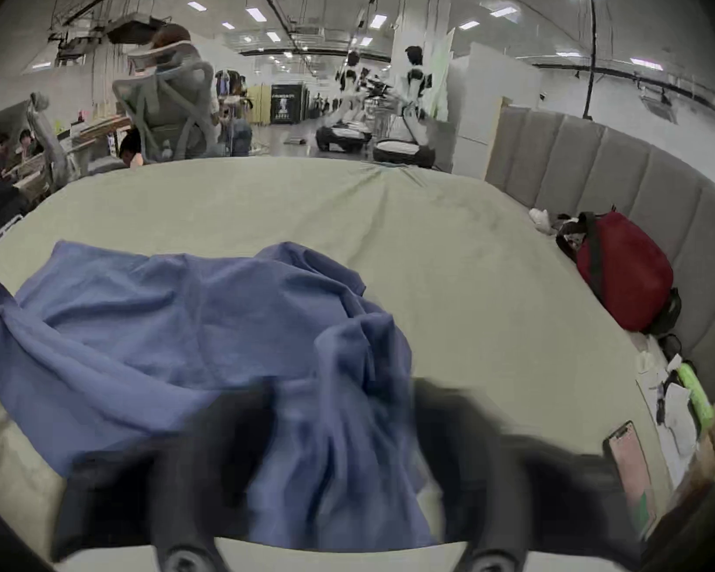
<question>distance from camera to the spot at (324, 66) (m)? Roughly is fine.</question>
<answer>4.9m.</answer>
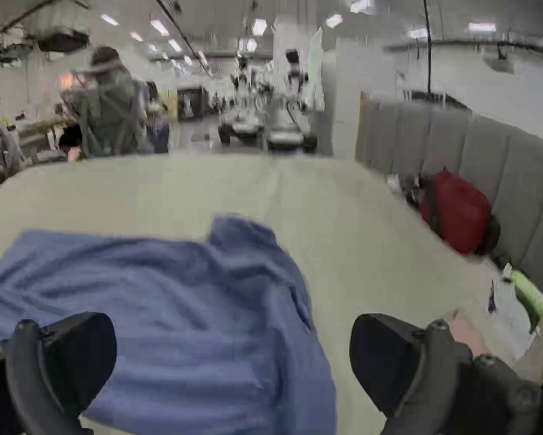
<question>distance from camera to the spot at (311, 146) (m)? Roughly is fine.</question>
<answer>2.9m.</answer>
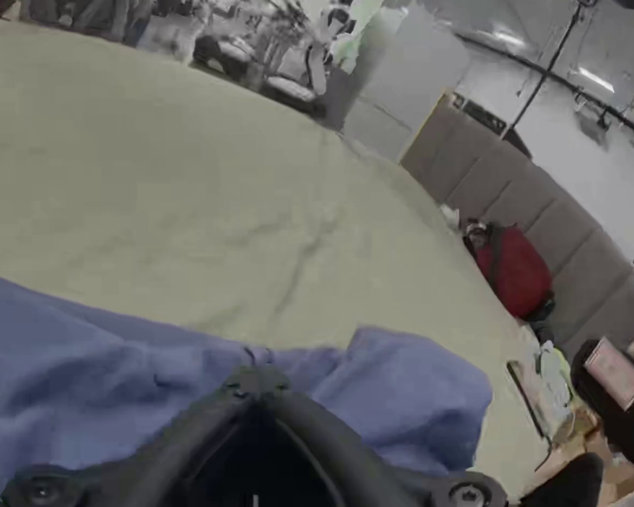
<question>distance from camera to the spot at (517, 332) (m)? Roughly is fine.</question>
<answer>0.7m.</answer>
